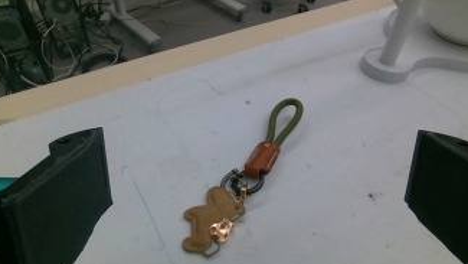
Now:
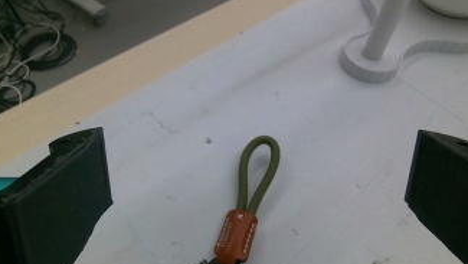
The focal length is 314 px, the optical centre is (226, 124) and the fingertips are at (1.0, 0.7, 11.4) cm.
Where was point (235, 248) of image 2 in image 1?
[261, 163]
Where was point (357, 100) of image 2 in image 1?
[371, 92]
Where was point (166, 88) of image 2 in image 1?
[218, 66]
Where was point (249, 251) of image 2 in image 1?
[271, 168]
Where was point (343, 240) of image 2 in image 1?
[346, 176]
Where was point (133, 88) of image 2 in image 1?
[192, 66]
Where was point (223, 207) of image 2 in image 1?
[255, 142]
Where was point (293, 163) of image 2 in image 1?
[312, 124]
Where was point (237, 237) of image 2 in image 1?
[263, 157]
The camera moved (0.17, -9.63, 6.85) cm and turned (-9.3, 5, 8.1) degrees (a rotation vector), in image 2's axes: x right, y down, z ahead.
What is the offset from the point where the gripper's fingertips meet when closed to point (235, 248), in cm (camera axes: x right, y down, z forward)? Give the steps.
Match in image 1: (261, 163)
Lens distortion: small
With the camera's turn undone = (261, 163) rotated by (9.3, -5, -8.1) degrees = (235, 109)
Shift in y = 109 - 248 = -139 px
Pixels from centre = 109 - 124 = -15 px
Depth = (focal length * move down - pixels from centre * move ahead) / shift = (314 * (-9.63) - (-15) * 6.85) / (-139) = (-3023.82 - (-102.75)) / (-139) = -2921.07 / (-139) = 21.0 cm
Right of the camera = (x - centre x) * depth / focal length = (235 - 226) * 21.0 / 314 = 0.6 cm
Down from the camera = (y - centre y) * depth / focal length = (248 - 124) * 21.0 / 314 = 8.3 cm
Offset = (right, down, depth) - fingertips = (0.6, 8.3, 21.0) - (1.0, 0.7, 11.4) = (-0.4, 7.6, 9.6) cm
Would closing now pinch that exact spot? no
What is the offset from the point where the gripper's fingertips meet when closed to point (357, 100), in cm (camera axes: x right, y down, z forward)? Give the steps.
Match in image 1: (371, 92)
Lens distortion: small
With the camera's turn undone = (371, 92) rotated by (9.3, -5, -8.1) degrees = (334, 23)
Shift in y = 23 - 100 = -77 px
Pixels from centre = 23 - 124 = -101 px
Depth = (focal length * move down - pixels from centre * move ahead) / shift = (314 * (-9.63) - (-101) * 6.85) / (-77) = (-3023.82 - (-691.85)) / (-77) = -2331.97 / (-77) = 30.3 cm
Right of the camera ~ 12.8 cm
Down from the camera ~ -2.3 cm
Offset = (right, down, depth) - fingertips = (12.8, -2.3, 30.3) - (1.0, 0.7, 11.4) = (11.8, -3.0, 18.9) cm
Would closing now pinch that exact spot? no
